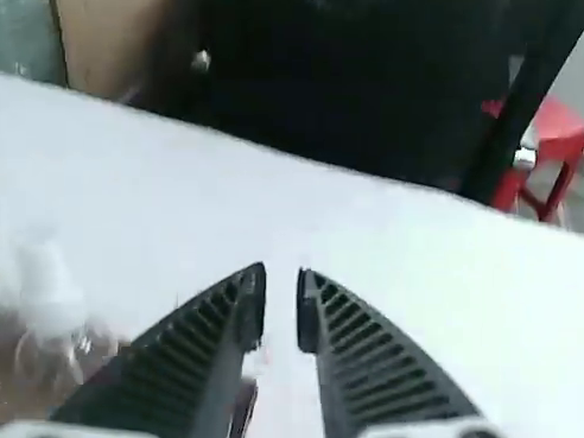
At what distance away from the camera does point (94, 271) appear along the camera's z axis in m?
0.392

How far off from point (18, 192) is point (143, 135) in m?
0.129

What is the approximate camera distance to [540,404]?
0.354 m

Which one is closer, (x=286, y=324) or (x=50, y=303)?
(x=50, y=303)

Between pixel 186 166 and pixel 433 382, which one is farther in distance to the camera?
pixel 186 166

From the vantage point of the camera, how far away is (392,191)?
0.511 metres

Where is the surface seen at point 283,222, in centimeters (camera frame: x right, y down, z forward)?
(-0.8, 0.3, 45.8)

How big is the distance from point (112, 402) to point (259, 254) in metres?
0.339

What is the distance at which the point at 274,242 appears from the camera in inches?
17.22

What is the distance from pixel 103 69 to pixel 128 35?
0.384ft

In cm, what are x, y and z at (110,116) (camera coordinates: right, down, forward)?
(-18.4, -10.4, 54.6)

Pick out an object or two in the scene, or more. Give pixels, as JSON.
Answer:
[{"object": "red stool", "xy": [539, 141]}]

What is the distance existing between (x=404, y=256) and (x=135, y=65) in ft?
4.117

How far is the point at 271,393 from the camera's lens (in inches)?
13.11

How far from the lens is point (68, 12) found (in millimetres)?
1148

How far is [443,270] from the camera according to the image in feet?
1.436

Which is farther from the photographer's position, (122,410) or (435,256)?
(435,256)

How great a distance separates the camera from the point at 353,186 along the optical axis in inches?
20.00
